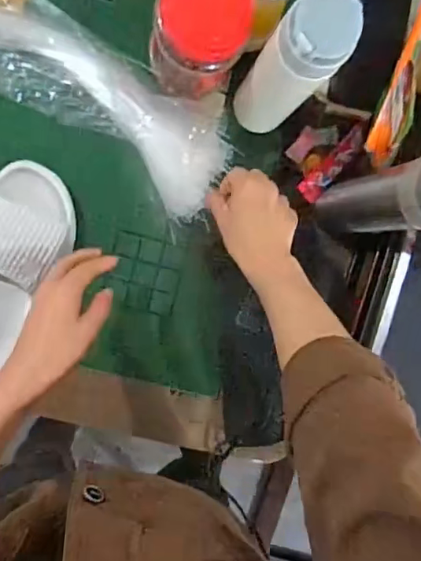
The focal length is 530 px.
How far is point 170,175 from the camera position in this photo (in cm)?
64.3

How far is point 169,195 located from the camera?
2.110ft

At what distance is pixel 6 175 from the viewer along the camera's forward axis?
0.59 m

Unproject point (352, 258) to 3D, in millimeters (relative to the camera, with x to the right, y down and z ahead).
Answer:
(177, -25, 670)

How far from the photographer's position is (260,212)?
0.52m

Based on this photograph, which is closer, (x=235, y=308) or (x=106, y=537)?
(x=106, y=537)

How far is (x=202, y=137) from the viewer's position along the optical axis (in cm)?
65.1

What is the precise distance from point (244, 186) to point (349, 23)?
16.5 cm

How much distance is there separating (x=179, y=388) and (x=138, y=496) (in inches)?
10.17

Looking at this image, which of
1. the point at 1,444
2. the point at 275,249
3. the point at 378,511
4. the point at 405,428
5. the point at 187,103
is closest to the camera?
the point at 378,511

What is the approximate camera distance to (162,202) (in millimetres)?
643

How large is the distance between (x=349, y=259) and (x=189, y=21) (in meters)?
0.33

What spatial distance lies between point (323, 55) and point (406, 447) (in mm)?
319

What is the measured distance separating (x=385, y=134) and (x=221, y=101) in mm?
209

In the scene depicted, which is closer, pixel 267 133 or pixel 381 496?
pixel 381 496

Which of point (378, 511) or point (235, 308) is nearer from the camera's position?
point (378, 511)

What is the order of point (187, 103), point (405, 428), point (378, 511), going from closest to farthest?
1. point (378, 511)
2. point (405, 428)
3. point (187, 103)

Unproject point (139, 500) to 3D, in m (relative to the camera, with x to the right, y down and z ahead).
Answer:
(-0.056, 0.175, 0.407)

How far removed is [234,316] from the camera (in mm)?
662

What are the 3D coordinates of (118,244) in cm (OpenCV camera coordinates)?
(-11.1, -4.1, 64.5)

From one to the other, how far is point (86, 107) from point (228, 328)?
308 mm

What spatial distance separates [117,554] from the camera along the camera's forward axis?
1.059ft

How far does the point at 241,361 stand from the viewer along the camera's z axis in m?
0.66
